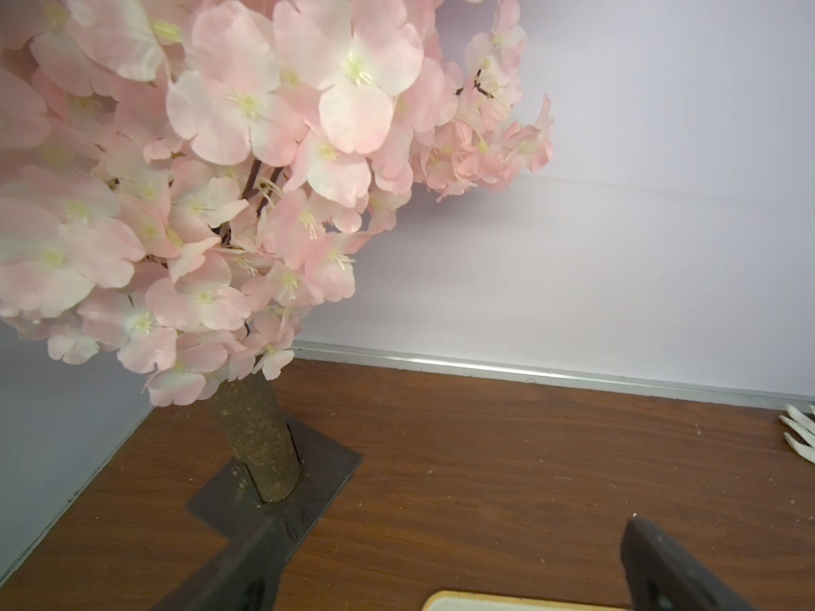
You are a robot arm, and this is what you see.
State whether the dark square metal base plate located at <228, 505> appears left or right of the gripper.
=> left
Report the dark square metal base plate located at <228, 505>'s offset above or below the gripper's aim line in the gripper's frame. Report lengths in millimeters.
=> down 253
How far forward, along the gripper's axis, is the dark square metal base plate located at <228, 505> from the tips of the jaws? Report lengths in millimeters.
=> 190
